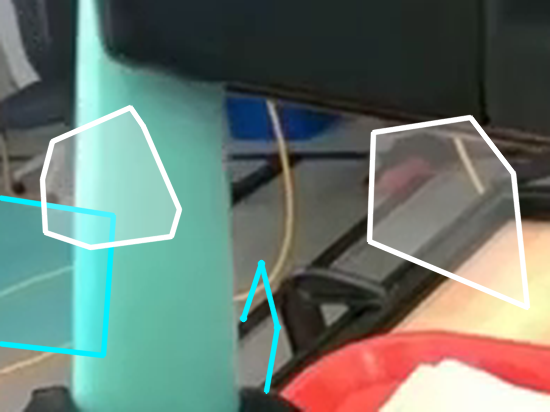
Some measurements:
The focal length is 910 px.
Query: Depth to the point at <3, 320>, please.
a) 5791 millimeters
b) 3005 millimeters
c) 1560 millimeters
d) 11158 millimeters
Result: b
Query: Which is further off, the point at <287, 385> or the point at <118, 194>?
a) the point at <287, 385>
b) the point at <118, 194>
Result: a
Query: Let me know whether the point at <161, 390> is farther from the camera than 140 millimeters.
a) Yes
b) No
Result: b
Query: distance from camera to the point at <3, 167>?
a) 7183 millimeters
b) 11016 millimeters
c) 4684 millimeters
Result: c
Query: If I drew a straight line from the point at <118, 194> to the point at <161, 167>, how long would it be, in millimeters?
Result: 6 millimeters
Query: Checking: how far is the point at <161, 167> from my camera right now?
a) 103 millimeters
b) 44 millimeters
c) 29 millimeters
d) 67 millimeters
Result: a
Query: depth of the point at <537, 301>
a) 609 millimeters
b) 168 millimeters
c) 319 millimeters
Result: a
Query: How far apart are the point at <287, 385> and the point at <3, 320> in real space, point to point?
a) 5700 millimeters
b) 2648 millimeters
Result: b
